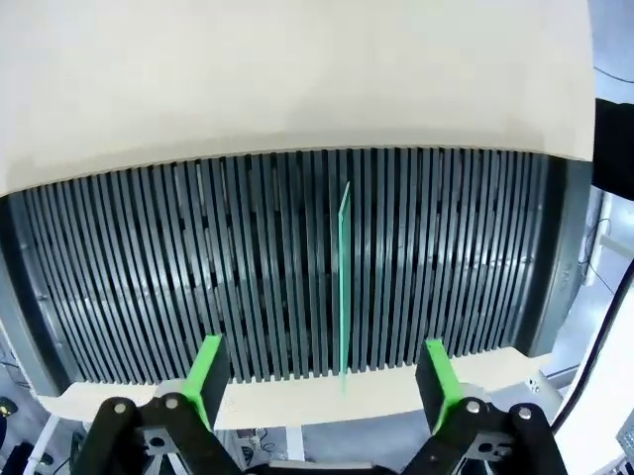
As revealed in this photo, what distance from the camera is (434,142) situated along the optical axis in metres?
0.241

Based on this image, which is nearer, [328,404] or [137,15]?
[137,15]

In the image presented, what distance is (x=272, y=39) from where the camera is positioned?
204mm

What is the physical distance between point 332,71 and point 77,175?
198 mm

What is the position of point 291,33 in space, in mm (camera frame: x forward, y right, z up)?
(204, -17, 141)

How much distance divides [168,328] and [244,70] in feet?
0.624

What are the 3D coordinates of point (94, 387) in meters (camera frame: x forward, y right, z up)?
(0.282, -0.219, -0.138)

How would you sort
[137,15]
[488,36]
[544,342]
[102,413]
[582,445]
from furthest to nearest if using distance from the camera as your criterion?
[582,445], [544,342], [488,36], [137,15], [102,413]

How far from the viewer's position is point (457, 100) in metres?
0.231

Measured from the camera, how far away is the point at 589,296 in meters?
1.476

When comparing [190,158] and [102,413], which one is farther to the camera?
[190,158]

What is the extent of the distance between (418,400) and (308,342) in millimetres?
150

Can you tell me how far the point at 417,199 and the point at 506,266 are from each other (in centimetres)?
10.1

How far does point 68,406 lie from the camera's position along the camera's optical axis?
0.290 metres

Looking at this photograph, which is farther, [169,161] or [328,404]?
[328,404]

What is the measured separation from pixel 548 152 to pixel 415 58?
144 mm

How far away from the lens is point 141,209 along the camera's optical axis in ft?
0.693

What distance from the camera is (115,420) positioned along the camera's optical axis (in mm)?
79

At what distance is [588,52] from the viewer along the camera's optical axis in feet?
0.723

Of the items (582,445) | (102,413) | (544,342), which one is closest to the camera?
(102,413)

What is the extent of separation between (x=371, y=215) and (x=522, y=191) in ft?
0.402

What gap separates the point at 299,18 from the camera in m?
0.200

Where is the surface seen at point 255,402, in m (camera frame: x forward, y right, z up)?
(0.301, -0.057, -0.142)
